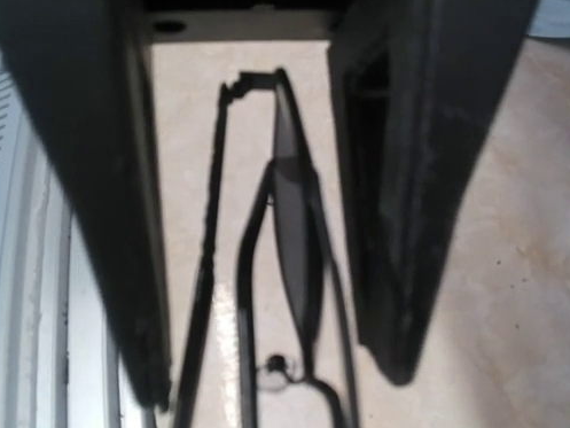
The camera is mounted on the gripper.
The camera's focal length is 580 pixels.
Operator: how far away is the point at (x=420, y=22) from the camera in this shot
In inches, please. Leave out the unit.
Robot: 3
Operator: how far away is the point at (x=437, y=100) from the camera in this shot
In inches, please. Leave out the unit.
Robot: 3
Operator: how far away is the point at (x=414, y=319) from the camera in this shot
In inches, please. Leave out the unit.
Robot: 4
